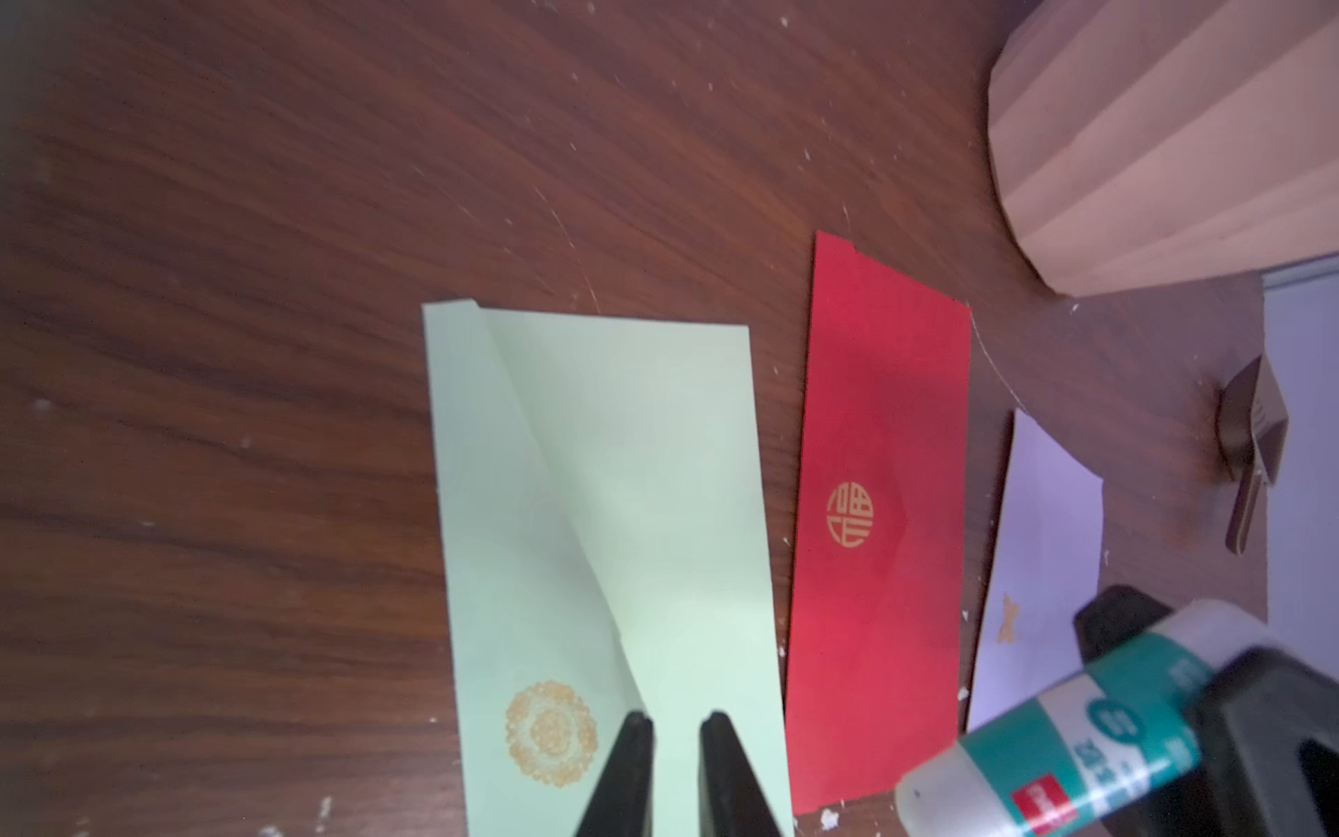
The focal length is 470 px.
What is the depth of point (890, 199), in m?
0.225
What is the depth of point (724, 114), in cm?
18.1
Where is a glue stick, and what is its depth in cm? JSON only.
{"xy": [1095, 742], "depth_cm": 9.8}
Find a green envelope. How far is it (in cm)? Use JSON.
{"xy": [593, 416], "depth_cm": 15.2}
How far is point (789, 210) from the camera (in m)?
0.195
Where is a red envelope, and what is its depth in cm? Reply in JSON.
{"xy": [872, 678], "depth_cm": 20.6}
